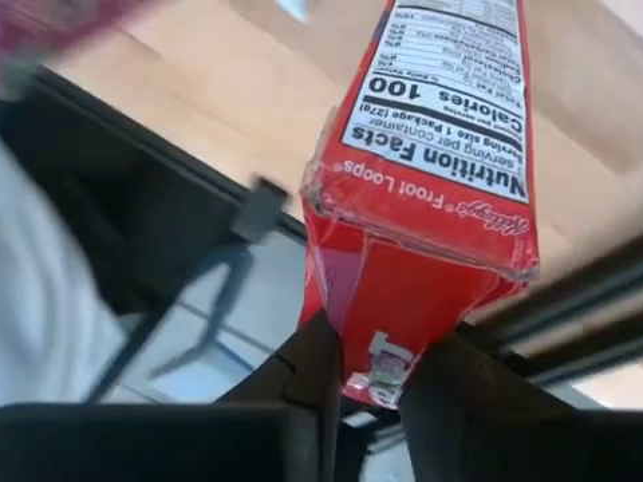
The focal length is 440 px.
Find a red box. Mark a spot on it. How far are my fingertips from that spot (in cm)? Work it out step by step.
Where the fingertips would meet: pixel (375, 317), depth ≈ 10.9 cm
Red box: pixel (418, 193), depth ≈ 7.7 cm
Forward = object depth - fingertip depth = 7.7 - 10.9 = -3.2 cm
Right of the fingertips ≈ 0.5 cm
Down from the fingertips ≈ -2.7 cm
Distance = √(forward² + right² + down²) = √((-3.2)² + 0.5² + (-2.7)²) = 4.2 cm
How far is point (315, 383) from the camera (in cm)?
6.6
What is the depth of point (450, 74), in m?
0.10
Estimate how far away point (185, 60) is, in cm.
23.6
